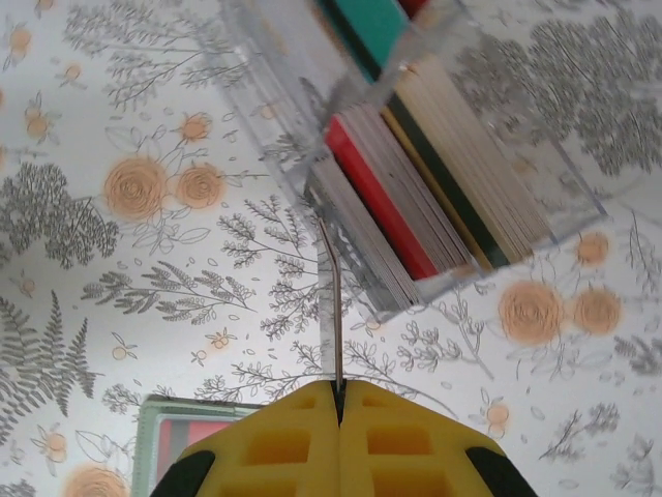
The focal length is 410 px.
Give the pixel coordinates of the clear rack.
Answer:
[559,222]

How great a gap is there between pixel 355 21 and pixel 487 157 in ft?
0.289

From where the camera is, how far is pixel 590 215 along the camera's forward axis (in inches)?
9.89

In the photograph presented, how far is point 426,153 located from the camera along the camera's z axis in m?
0.167

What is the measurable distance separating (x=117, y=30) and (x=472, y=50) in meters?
0.233

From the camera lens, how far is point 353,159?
0.612 feet

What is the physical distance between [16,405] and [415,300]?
0.841ft

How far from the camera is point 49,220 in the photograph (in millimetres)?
257

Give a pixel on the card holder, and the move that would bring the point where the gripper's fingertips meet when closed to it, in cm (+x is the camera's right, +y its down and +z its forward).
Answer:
[150,425], offset (-11.3, 7.2, 15.0)

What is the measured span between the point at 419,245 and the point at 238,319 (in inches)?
5.15

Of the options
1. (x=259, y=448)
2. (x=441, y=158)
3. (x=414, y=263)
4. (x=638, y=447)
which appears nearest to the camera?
(x=259, y=448)

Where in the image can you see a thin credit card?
(336, 312)

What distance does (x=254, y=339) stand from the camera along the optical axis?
9.87 inches

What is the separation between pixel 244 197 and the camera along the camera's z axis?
0.839 feet

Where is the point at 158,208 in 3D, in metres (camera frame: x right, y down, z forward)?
(-0.112, -0.025, 0.256)

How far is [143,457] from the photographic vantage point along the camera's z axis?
24.3cm

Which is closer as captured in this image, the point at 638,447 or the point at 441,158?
the point at 441,158

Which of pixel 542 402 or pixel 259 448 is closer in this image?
pixel 259 448

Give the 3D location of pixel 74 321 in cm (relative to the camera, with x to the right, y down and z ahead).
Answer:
(-16.4, 4.6, 25.3)

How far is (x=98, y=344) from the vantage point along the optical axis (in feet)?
0.827
